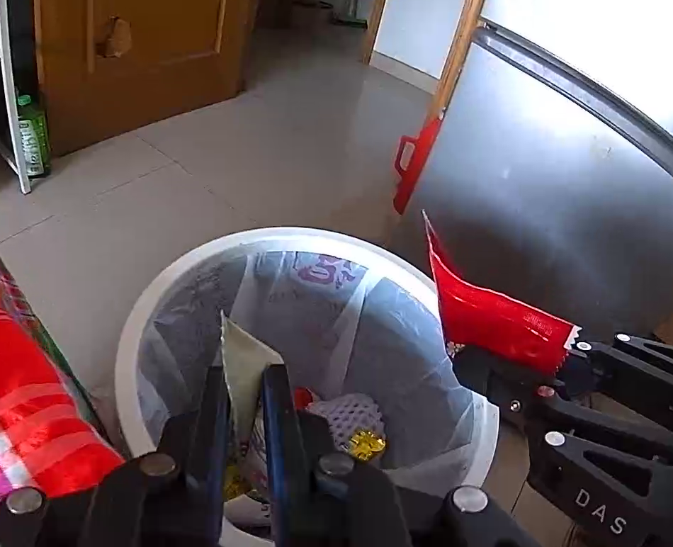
Of the red packet near (491, 310) and the white trash bin near (144, 307), the one farther from the camera is the white trash bin.
Of the two, pixel (33, 378) and the beige sauce packet near (244, 367), the one nearest the camera is the beige sauce packet near (244, 367).
Out of the grey fridge near (569, 176) and pixel (183, 236), closest to the camera is the grey fridge near (569, 176).
